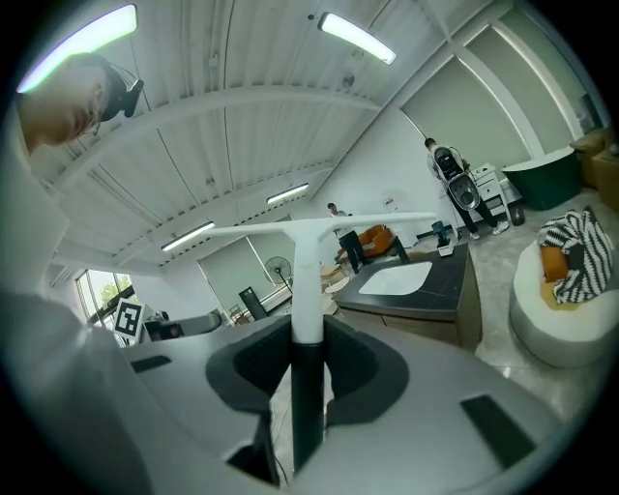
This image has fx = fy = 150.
<question>distance camera the point at x=263, y=146
Reply in plain English.</question>
<answer>Close to 1.95 m.</answer>
<question>For this photo, is the point at x=224, y=215 or the point at x=199, y=319 closer to the camera? Reply in plain English.</question>
<answer>Should be the point at x=199, y=319.</answer>
<question>What is the depth separation between the point at x=241, y=127 and the point at x=330, y=294, the farther of the two? Reply in plain English.</question>
<answer>About 0.73 m further away.</answer>
<question>Compute the depth of the point at x=210, y=195 in camera coordinates. Reply in plain English.</question>
<answer>Roughly 2.26 m from the viewpoint.</answer>
<question>How far back from the lens is the point at x=195, y=252? Reply in plain English.</question>
<answer>The camera is 3.69 m from the point at x=195, y=252.</answer>
